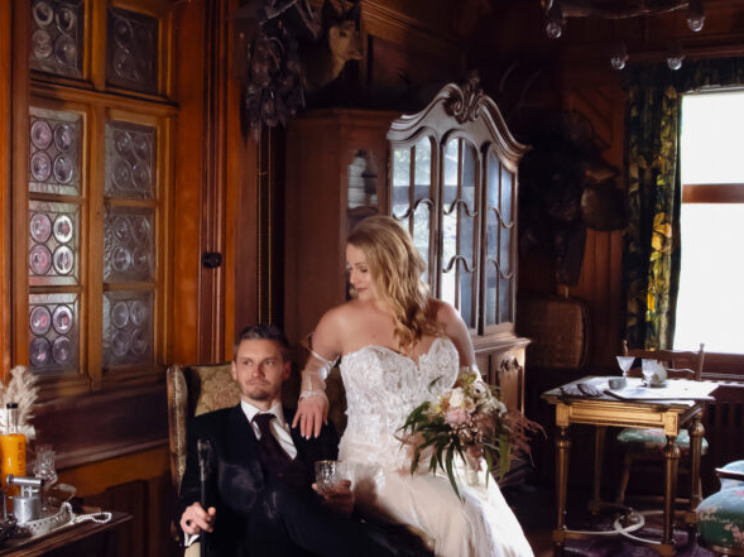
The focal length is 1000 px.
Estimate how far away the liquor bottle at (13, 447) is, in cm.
301.2
